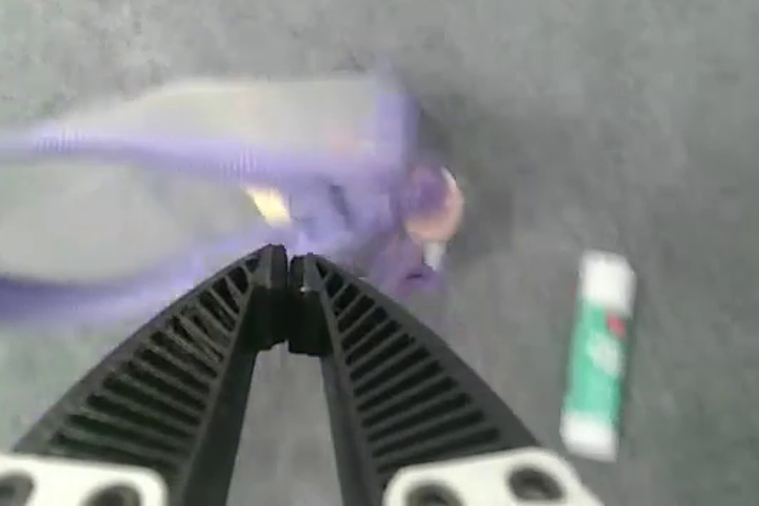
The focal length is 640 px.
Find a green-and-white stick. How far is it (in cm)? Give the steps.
Position in the image: (595, 355)
Edge pixels: (586, 456), (610, 253)
Size in pixels = sqrt((610 - 586)^2 + (456 - 253)^2) = 204 px
Real size: about 8.9 cm
Depth = focal length * real size / size in pixels = 640 * 8.9 / 204 = 27.9 cm
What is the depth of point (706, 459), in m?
0.266
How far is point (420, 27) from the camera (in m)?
0.366
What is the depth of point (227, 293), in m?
0.119
